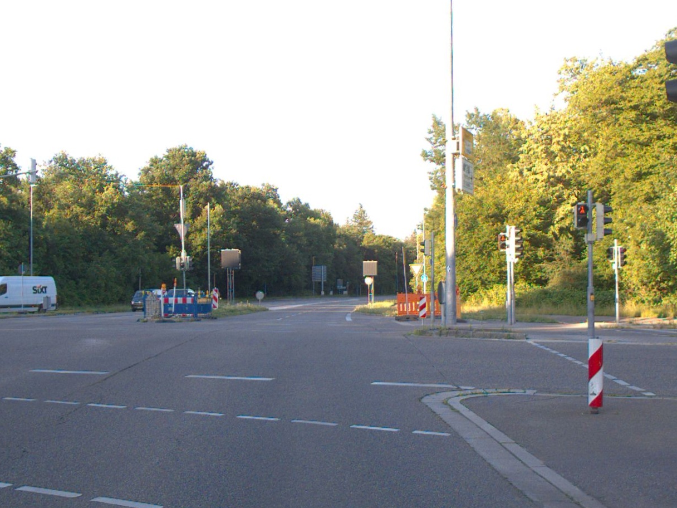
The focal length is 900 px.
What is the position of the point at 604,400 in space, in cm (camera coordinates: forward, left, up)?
(1025, -303, -159)

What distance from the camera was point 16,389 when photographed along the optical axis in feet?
41.3

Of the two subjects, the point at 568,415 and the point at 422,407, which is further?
the point at 422,407

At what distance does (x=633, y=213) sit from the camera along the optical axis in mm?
50852

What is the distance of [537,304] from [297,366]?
1454 inches

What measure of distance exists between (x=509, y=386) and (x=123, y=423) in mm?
5756

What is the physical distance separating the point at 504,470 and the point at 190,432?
3.21m

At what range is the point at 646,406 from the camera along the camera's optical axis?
10.6m

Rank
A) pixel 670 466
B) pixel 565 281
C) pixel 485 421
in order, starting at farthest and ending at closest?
1. pixel 565 281
2. pixel 485 421
3. pixel 670 466

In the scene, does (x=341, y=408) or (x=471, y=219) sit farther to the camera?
(x=471, y=219)

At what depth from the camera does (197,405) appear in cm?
1093

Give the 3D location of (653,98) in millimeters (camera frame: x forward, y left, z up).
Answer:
(53275, -18403, 8667)

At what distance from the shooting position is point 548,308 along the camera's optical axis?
159 ft

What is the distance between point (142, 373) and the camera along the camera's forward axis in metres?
14.6

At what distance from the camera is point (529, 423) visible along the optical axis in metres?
9.64

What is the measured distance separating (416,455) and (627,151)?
47.0 metres

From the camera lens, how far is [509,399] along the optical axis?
11503 mm

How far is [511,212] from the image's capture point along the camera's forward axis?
61.3 meters

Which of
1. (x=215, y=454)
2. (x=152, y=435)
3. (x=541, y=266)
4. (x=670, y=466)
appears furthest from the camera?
(x=541, y=266)

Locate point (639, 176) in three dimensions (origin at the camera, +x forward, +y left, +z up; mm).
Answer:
(57395, -18992, 4633)

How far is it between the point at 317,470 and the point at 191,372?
773 centimetres

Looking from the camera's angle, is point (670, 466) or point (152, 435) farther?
point (152, 435)

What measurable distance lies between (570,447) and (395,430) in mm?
1715
